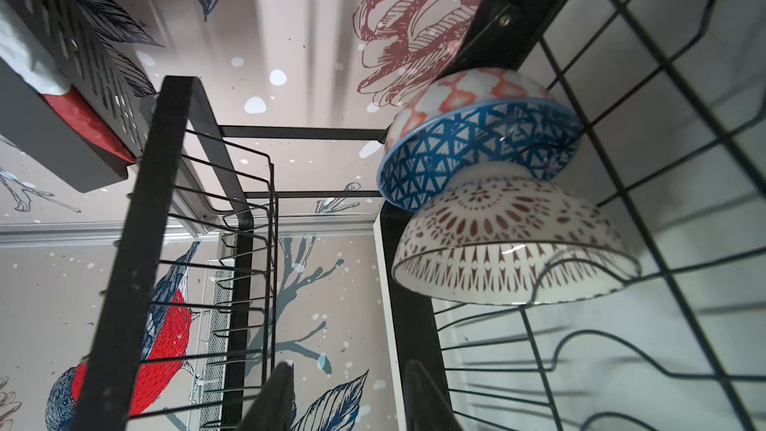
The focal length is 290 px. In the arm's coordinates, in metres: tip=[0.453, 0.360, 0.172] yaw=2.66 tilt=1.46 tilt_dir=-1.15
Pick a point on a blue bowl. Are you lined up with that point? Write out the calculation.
Blue bowl: at (475, 151)
Where the gripper would land if it went straight down: (693, 362)
Gap right in the image ≈ -0.099 m
Gap up in the image ≈ 0.119 m
Image right, in the arm's axes = (cos(yaw), sin(yaw)) = (cos(2.66), sin(2.66)) = (-0.886, 0.463)
Image up, in the arm's axes = (-sin(yaw), cos(yaw)) = (-0.463, -0.886)
Move = gap right · image right + gap up · image up = -0.099 · (-0.886, 0.463) + 0.119 · (-0.463, -0.886) = (0.033, -0.151) m
New position = tip + move = (0.453, 0.360) + (0.033, -0.151) = (0.486, 0.209) m
Distance to move = √(0.033² + (-0.151)²) = 0.155 m
Lined up (within 0.02 m)? 0.155 ≥ 0.02, so no
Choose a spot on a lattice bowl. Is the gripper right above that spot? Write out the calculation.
Lattice bowl: at (445, 159)
Where the gripper would land if it went straight down: (693, 362)
Gap right in the image ≈ -0.111 m
Gap up in the image ≈ 0.116 m
Image right, in the arm's axes = (cos(yaw), sin(yaw)) = (cos(2.66), sin(2.66)) = (-0.886, 0.463)
Image up, in the arm's axes = (-sin(yaw), cos(yaw)) = (-0.463, -0.886)
Move = gap right · image right + gap up · image up = -0.111 · (-0.886, 0.463) + 0.116 · (-0.463, -0.886) = (0.045, -0.154) m
New position = tip + move = (0.453, 0.360) + (0.045, -0.154) = (0.498, 0.206) m
Distance to move = √(0.045² + (-0.154)²) = 0.160 m
Lined up (within 0.02 m)? 0.160 ≥ 0.02, so no
